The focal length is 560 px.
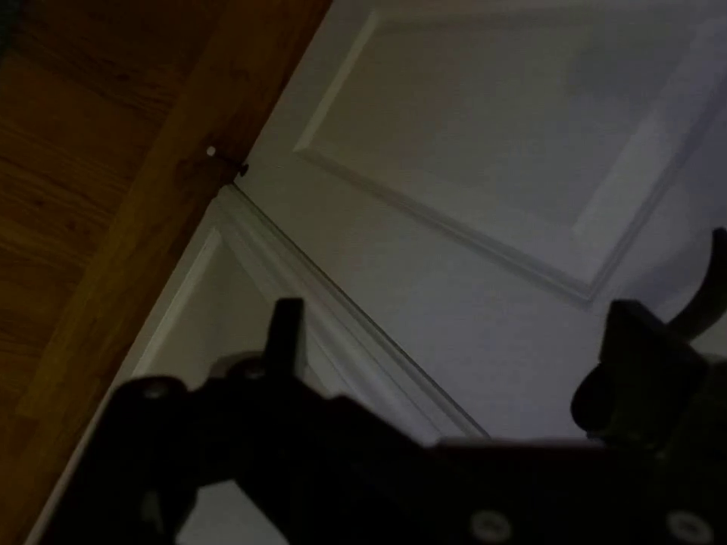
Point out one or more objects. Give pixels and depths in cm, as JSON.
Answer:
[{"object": "handle", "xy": [718, 283], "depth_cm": 25.6}]

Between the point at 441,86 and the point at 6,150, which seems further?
the point at 6,150

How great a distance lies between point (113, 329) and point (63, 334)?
0.299ft

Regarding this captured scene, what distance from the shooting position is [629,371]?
5.82 inches

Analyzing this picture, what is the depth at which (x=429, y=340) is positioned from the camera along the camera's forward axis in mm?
461

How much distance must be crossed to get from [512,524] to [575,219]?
0.36 meters

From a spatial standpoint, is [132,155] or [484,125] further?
[132,155]

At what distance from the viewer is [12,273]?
1.01 metres

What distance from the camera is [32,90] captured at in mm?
926

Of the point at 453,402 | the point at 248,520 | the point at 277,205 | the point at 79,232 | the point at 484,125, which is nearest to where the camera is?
the point at 453,402

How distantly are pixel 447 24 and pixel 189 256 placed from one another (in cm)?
66.3

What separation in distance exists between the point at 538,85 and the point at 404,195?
0.554 feet

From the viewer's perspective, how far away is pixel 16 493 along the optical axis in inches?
46.17

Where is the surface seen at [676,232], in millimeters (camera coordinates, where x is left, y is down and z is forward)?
(-189, -24, 339)

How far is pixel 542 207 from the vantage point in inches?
16.93

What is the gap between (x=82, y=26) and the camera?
0.92m

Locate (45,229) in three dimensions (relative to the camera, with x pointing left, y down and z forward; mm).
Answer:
(582, -78, 1009)

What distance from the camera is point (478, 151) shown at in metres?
0.52
